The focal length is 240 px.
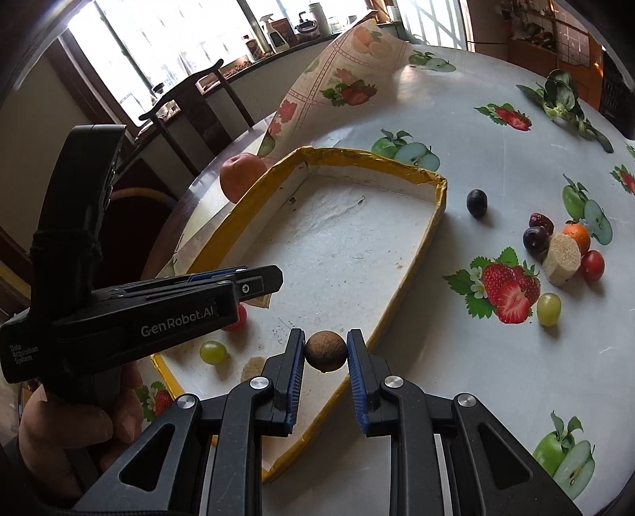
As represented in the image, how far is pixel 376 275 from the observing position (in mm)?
209

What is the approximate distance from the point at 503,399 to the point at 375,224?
0.197 metres

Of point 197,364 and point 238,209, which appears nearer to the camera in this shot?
point 197,364

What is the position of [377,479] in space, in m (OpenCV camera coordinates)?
(0.039, 0.147, 0.125)

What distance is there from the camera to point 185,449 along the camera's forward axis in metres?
0.045

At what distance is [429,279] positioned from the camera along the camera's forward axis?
0.194m

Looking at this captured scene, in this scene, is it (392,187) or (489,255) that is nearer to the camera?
(489,255)

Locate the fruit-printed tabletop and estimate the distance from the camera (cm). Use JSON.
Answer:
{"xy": [476, 357], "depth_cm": 15.0}

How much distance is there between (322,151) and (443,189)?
0.480ft

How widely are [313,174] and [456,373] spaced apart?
27.2 centimetres

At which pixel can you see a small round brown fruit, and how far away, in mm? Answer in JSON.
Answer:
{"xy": [324, 351], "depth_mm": 110}

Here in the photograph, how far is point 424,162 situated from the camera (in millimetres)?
252

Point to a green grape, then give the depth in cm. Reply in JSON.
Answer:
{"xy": [212, 352], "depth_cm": 20.0}

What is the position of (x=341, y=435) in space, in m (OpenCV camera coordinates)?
(0.014, 0.120, 0.151)

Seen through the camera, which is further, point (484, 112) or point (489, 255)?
point (484, 112)

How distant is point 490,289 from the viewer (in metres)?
0.172

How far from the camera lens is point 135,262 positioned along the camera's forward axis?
1.105 m

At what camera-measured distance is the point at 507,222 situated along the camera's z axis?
7.51 inches

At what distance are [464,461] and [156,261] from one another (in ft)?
1.777

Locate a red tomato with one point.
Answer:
(241, 318)

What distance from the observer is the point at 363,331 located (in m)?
0.187
